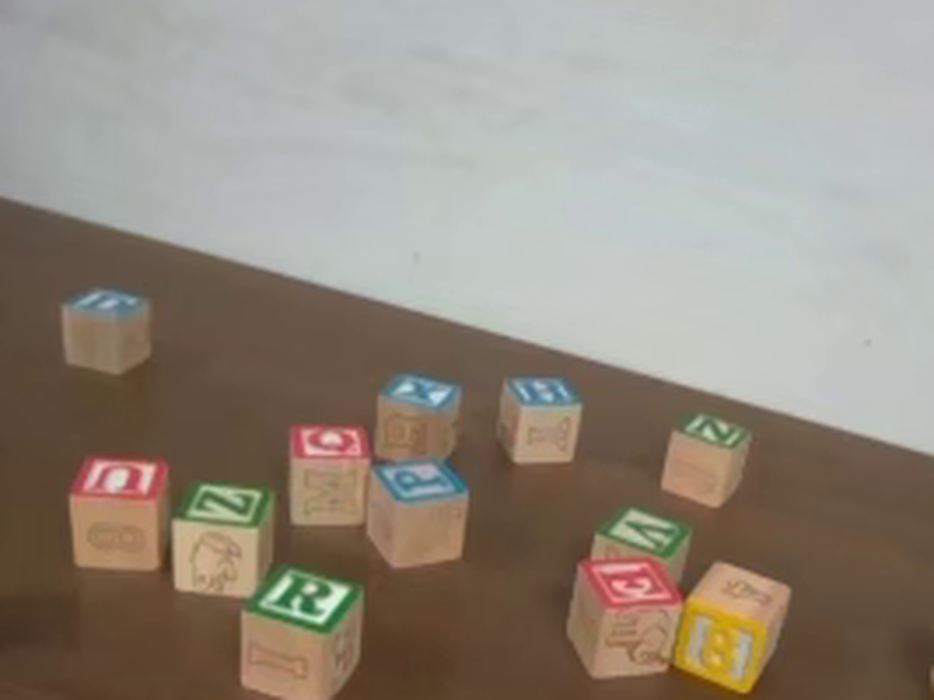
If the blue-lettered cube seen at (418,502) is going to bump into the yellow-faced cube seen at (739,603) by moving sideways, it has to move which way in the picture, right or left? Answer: right
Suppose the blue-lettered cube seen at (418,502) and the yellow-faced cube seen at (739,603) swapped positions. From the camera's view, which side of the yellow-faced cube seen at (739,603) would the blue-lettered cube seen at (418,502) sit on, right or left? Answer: right
